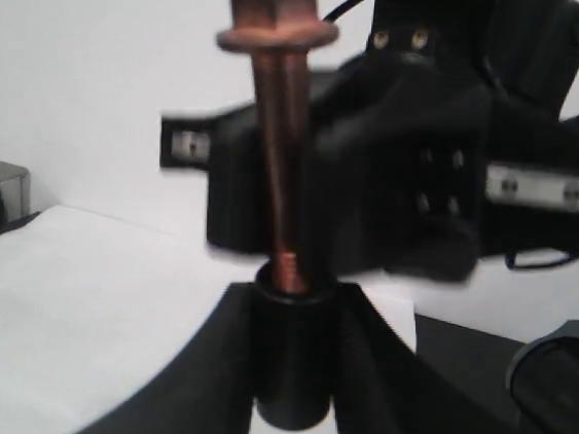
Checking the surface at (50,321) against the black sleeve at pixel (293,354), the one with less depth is the black sleeve at pixel (293,354).
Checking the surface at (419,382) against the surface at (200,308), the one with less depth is the surface at (419,382).
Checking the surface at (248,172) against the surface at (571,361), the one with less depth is the surface at (248,172).
